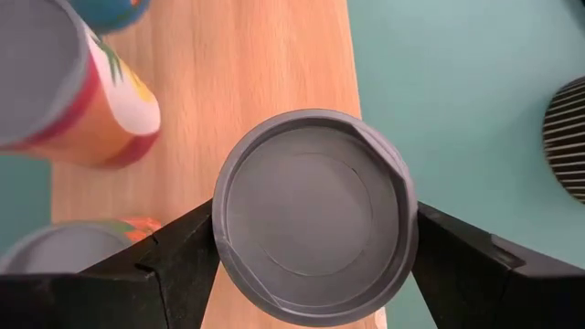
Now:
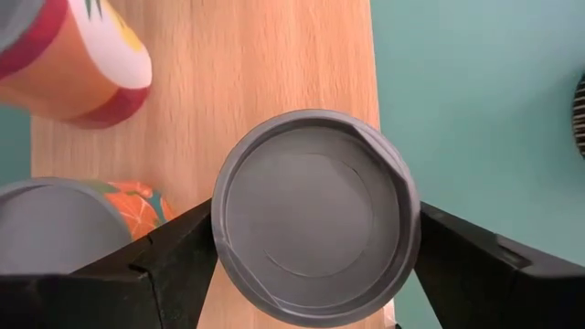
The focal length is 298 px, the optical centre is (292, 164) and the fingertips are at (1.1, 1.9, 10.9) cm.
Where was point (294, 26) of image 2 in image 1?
[287, 73]
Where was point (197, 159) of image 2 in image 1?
[202, 194]
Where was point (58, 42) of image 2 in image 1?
[91, 109]
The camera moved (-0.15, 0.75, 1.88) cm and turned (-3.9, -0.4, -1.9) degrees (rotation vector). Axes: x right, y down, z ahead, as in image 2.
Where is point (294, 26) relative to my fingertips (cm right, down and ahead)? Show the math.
Match in image 1: (287, 73)
Lens distortion: small
With the camera's turn undone = (287, 73) rotated by (3.9, 0.4, 1.9) degrees = (292, 50)
Shift in y = 50 - 26 = 24 px
Pixels from centre = 50 - 164 = -114 px
Depth = (focal length * move down - pixels from centre * move ahead) / shift = (298 * 0.75 - (-114) * 1.88) / 24 = (223.5 - (-214.32)) / 24 = 437.82 / 24 = 18.2 cm
Right of the camera = (x - centre x) * depth / focal length = (294 - 292) * 18.2 / 298 = 0.1 cm
Down from the camera = (y - centre y) * depth / focal length = (26 - 164) * 18.2 / 298 = -8.4 cm
Offset = (right, down, depth) - fingertips = (0.1, -8.4, 18.2) - (1.1, 1.9, 10.9) = (-1.0, -10.3, 7.3) cm
Between the fingers? no
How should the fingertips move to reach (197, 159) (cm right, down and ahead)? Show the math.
Match in image 1: (202, 194)
Lens distortion: small
With the camera's turn undone = (202, 194) rotated by (3.9, 0.4, 1.9) degrees = (204, 171)
Shift in y = 171 - 159 = 12 px
Pixels from centre = 171 - 164 = 7 px
Depth = (focal length * move down - pixels from centre * move ahead) / shift = (298 * 0.75 - 7 * 1.88) / 12 = (223.5 - 13.16) / 12 = 210.34 / 12 = 17.5 cm
Right of the camera = (x - centre x) * depth / focal length = (197 - 292) * 17.5 / 298 = -5.6 cm
Down from the camera = (y - centre y) * depth / focal length = (159 - 164) * 17.5 / 298 = -0.3 cm
Offset = (right, down, depth) - fingertips = (-5.6, -0.3, 17.5) - (1.1, 1.9, 10.9) = (-6.7, -2.2, 6.6) cm
Between the fingers? no
